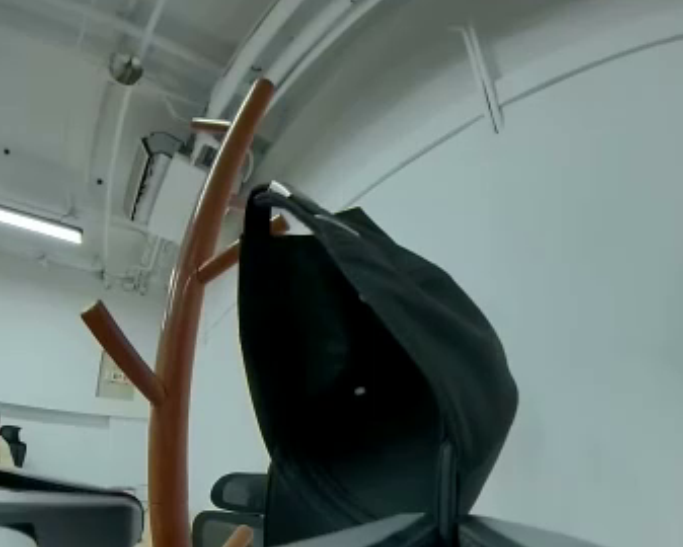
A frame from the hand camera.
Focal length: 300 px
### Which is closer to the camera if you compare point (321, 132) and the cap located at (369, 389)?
The cap located at (369, 389)

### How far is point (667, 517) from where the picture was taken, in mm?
About 171 mm

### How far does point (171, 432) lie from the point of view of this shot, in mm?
About 203 mm

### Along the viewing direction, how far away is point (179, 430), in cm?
About 20.7 cm

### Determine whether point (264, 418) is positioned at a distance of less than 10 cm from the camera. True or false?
False

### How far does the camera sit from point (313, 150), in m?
About 1.996 m

